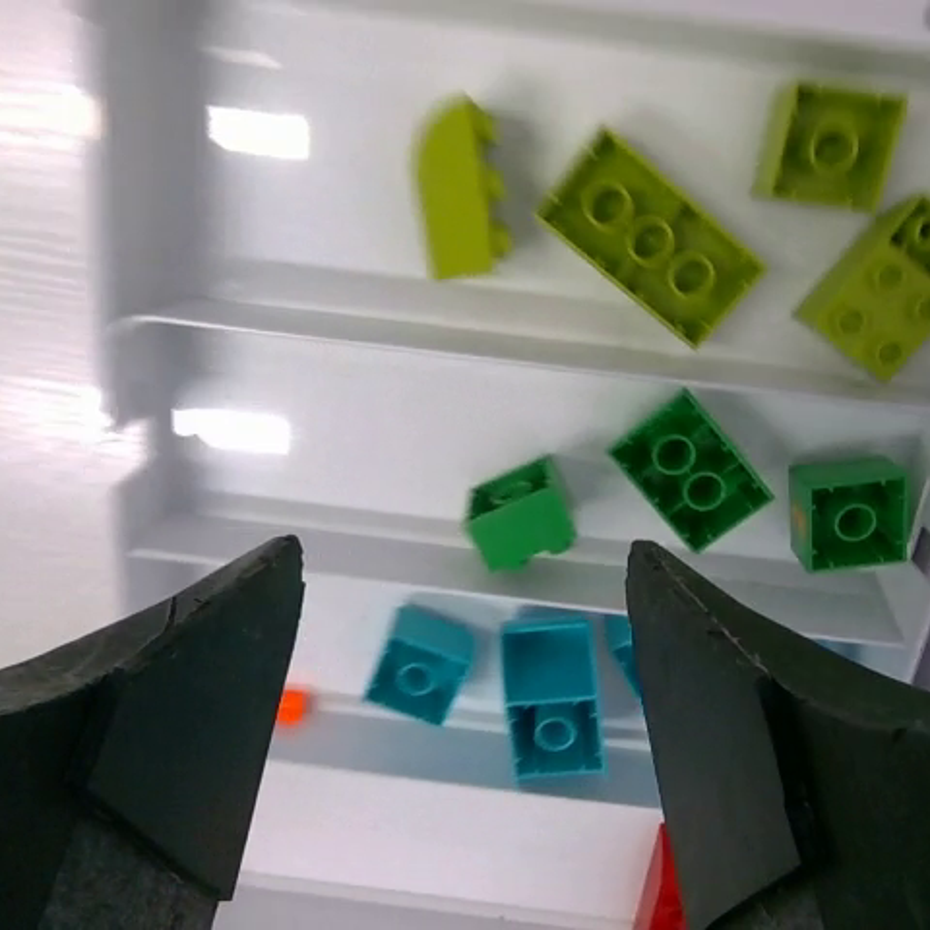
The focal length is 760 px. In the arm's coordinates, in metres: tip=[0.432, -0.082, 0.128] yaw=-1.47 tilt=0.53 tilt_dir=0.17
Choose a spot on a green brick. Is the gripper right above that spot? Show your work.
Green brick: pixel (677, 456)
Spot straight below the gripper: (489, 400)
Offset right in the picture ≈ 0.060 m
Offset up in the picture ≈ -0.013 m
Picture right, in the arm's axes = (cos(yaw), sin(yaw)) = (cos(-1.47), sin(-1.47)) = (0.101, -0.995)
Picture up, in the arm's axes = (-sin(yaw), cos(yaw)) = (0.995, 0.101)
Move = offset right · picture right + offset up · picture up = 0.060 · (0.101, -0.995) + (-0.013) · (0.995, 0.101) = (-0.007, -0.061) m
Goal = tip + move = (0.432, -0.082) + (-0.007, -0.061) = (0.425, -0.143) m
Length of the move = √((-0.007)² + (-0.061)²) = 0.061 m
Lined up (within 0.02 m)? 0.061 ≥ 0.02, so no
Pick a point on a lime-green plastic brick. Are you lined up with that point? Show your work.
Lime-green plastic brick: pixel (617, 212)
Spot straight below the gripper: (489, 400)
Offset right in the picture ≈ 0.037 m
Offset up in the picture ≈ 0.062 m
Picture right, in the arm's axes = (cos(yaw), sin(yaw)) = (cos(-1.47), sin(-1.47)) = (0.101, -0.995)
Picture up, in the arm's axes = (-sin(yaw), cos(yaw)) = (0.995, 0.101)
Move = offset right · picture right + offset up · picture up = 0.037 · (0.101, -0.995) + 0.062 · (0.995, 0.101) = (0.065, -0.031) m
Goal = tip + move = (0.432, -0.082) + (0.065, -0.031) = (0.497, -0.113) m
Length of the move = √(0.065² + (-0.031)²) = 0.072 m
Lined up (within 0.02 m)? 0.072 ≥ 0.02, so no
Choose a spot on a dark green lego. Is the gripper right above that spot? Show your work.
Dark green lego: pixel (853, 502)
Spot straight below the gripper: (489, 400)
Offset right in the picture ≈ 0.116 m
Offset up in the picture ≈ -0.026 m
Picture right, in the arm's axes = (cos(yaw), sin(yaw)) = (cos(-1.47), sin(-1.47)) = (0.101, -0.995)
Picture up, in the arm's axes = (-sin(yaw), cos(yaw)) = (0.995, 0.101)
Move = offset right · picture right + offset up · picture up = 0.116 · (0.101, -0.995) + (-0.026) · (0.995, 0.101) = (-0.014, -0.118) m
Goal = tip + move = (0.432, -0.082) + (-0.014, -0.118) = (0.418, -0.200) m
Length of the move = √((-0.014)² + (-0.118)²) = 0.119 m
Lined up (within 0.02 m)? 0.119 ≥ 0.02, so no
